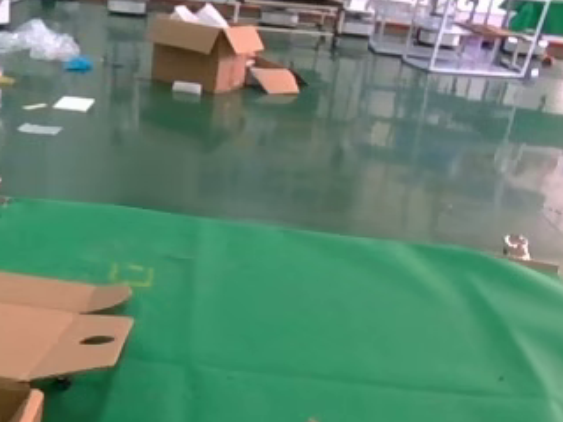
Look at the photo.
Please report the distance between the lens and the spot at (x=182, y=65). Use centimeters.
Approx. 427.1 cm.
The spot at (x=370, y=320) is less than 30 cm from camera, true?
No.
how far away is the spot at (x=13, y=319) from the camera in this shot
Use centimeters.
Approx. 49.1 cm.
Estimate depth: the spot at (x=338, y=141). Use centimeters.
Approx. 382.0 cm.
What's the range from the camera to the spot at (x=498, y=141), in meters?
Approx. 4.238 m.
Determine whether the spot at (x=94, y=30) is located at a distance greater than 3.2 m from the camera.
Yes.
